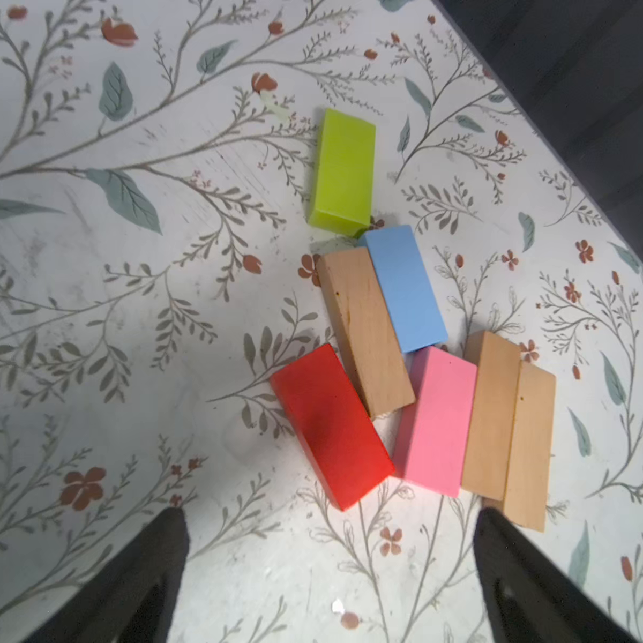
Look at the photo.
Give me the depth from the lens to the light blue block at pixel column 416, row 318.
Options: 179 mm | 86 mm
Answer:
179 mm
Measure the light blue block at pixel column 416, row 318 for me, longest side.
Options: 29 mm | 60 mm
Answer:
60 mm
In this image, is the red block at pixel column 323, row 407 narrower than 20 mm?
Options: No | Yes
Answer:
No
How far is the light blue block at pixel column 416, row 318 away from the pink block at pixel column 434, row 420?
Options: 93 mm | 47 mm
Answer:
47 mm
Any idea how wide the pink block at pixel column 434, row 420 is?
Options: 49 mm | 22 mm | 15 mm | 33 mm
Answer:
33 mm
